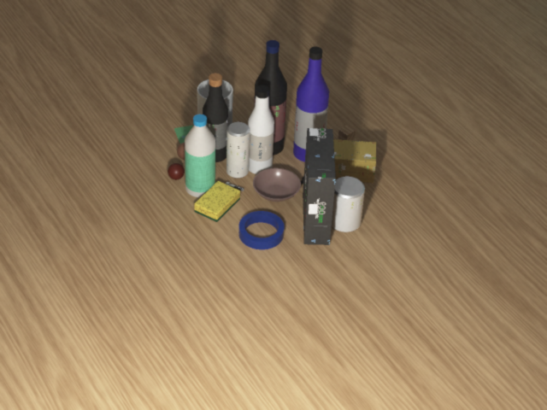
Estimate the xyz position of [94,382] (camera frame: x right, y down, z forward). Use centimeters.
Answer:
(-35.6, 35.3, 250.6)

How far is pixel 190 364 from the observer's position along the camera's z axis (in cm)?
255.0

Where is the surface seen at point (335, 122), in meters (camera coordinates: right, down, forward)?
(0.155, -0.206, 3.152)

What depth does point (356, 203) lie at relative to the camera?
2.799 m

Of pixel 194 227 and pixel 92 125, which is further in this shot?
pixel 92 125

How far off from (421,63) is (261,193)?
69.3 cm

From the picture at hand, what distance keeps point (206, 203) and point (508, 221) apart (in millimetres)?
695

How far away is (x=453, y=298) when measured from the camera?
8.902 feet

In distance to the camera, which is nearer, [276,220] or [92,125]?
[276,220]

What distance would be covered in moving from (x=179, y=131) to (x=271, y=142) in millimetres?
278

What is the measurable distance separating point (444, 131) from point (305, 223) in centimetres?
55.3

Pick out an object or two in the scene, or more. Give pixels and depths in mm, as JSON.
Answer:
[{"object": "ball", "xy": [175, 171], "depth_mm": 2940}, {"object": "can", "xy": [238, 149], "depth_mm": 2917}]

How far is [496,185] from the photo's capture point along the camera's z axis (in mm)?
2994

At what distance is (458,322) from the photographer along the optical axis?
2662mm

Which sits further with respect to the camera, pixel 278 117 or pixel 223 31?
pixel 223 31

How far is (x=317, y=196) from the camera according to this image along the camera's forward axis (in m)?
2.723

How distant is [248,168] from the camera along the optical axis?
2.981 metres

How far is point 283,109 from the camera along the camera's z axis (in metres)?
2.972
